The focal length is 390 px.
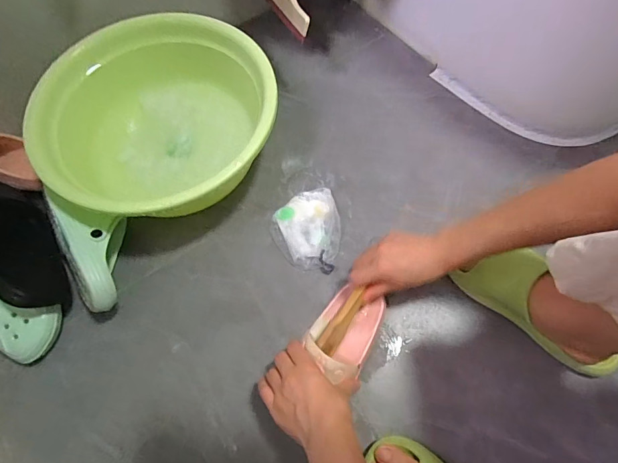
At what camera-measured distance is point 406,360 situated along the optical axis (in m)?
0.55

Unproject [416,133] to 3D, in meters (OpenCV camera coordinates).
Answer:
(0.196, -0.180, 0.709)

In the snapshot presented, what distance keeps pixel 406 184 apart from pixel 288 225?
223mm

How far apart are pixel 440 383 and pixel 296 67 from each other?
0.63m

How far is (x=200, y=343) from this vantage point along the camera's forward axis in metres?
0.57

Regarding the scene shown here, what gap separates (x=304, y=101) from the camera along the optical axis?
747 millimetres

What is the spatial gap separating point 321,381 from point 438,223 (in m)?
0.34

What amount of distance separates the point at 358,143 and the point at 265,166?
17.5cm

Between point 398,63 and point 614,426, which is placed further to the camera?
point 398,63

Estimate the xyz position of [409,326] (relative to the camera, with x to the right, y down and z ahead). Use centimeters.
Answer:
(14.8, 13.9, 56.9)

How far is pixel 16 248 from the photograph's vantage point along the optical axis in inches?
22.23

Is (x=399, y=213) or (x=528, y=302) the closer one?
(x=528, y=302)

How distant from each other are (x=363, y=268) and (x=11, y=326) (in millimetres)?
487

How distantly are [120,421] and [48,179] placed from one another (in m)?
0.34

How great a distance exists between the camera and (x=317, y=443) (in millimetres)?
378

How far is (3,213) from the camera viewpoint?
58.4 cm

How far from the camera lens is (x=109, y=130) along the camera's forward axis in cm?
66.5

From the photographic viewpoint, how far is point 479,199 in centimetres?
64.9

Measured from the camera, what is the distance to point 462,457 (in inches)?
19.51

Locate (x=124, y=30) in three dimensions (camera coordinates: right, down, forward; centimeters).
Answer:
(-30.0, -32.7, 62.8)

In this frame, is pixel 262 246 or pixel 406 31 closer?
pixel 262 246
